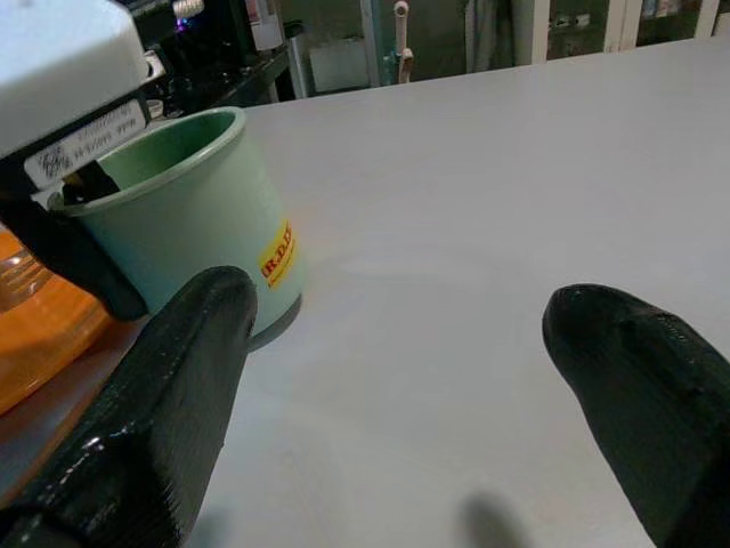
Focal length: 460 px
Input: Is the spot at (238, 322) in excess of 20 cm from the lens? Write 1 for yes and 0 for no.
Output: 0
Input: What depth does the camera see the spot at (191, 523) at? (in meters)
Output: Roughly 0.070 m from the viewpoint.
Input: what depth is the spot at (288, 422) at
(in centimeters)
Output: I'd estimate 17.2 cm.
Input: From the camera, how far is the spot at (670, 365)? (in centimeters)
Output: Maybe 6.6 cm.
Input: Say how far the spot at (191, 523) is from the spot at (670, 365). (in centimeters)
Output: That's roughly 7.4 cm.
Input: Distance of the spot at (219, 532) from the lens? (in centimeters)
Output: The spot at (219, 532) sits about 14.0 cm away.
